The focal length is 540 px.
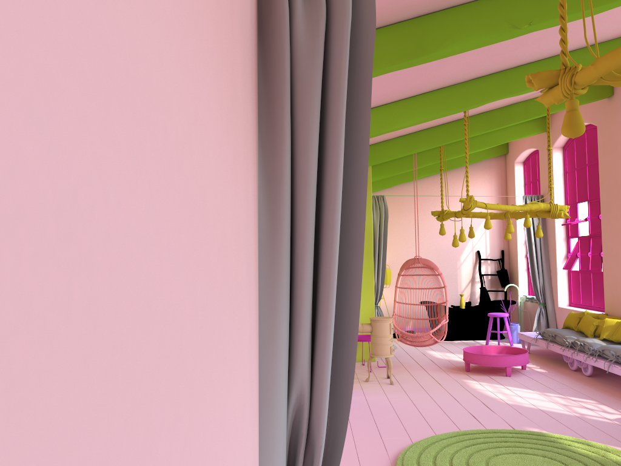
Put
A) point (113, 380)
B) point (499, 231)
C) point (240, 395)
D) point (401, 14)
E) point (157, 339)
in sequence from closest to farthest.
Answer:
1. point (113, 380)
2. point (157, 339)
3. point (240, 395)
4. point (401, 14)
5. point (499, 231)

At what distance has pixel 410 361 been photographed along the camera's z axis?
8.34 meters

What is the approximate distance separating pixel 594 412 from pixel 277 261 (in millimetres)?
5087

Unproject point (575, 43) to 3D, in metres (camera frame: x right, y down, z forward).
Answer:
(2.62, -1.93, 5.31)

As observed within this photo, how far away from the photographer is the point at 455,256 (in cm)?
1173

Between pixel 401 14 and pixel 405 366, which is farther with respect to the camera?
pixel 405 366

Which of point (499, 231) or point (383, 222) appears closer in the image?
point (383, 222)

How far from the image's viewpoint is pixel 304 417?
1.69 m

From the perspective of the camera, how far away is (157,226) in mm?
581

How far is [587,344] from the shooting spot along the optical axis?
6.96m

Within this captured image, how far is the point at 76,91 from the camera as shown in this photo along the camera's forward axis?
15.1 inches

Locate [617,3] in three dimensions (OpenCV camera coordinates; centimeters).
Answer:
(203, -156, 356)

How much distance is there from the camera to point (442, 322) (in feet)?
25.0

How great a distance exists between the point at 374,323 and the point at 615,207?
3.87m

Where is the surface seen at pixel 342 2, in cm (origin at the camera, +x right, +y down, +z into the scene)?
(10, -77, 175)

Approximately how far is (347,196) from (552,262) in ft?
29.2

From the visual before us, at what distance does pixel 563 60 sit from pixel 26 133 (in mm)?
2848

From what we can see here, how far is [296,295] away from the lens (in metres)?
1.71

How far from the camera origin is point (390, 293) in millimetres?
11695

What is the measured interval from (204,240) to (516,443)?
14.3ft

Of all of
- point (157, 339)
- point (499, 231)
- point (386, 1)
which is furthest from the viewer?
point (499, 231)

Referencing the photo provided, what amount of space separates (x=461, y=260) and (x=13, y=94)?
39.2ft

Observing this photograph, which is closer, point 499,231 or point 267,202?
point 267,202
